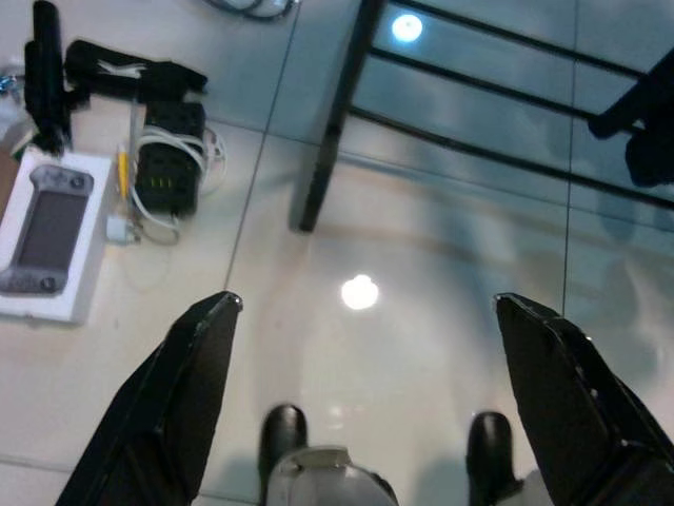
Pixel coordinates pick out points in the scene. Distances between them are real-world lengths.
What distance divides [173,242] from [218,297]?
61.2cm

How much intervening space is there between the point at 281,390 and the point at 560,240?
22.81 inches

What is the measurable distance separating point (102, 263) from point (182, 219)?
134mm

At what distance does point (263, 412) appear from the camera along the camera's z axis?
0.642m

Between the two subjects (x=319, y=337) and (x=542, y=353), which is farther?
(x=319, y=337)

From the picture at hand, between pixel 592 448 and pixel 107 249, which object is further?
pixel 107 249

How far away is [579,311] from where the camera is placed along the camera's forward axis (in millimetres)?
781

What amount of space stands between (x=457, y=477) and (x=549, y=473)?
673 mm

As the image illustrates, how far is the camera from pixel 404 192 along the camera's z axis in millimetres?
764

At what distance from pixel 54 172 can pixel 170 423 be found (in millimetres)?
685

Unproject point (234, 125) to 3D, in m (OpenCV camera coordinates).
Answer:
(-0.178, -0.212, 0.731)

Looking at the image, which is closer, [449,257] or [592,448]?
[592,448]

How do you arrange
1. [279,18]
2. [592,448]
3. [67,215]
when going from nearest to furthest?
1. [592,448]
2. [67,215]
3. [279,18]

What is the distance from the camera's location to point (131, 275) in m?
0.652

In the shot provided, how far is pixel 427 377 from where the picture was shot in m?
0.691

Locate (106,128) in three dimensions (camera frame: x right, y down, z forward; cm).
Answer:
(-37.5, -19.8, 69.0)

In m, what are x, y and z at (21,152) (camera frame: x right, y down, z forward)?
(-0.468, -0.144, 0.628)

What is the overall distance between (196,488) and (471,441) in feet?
2.238

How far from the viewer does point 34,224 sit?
59.7 cm

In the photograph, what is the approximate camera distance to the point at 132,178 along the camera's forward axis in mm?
640

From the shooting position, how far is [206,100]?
0.734 meters

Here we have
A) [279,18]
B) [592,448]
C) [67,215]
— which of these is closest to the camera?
[592,448]

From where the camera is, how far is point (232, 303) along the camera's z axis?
0.357 ft
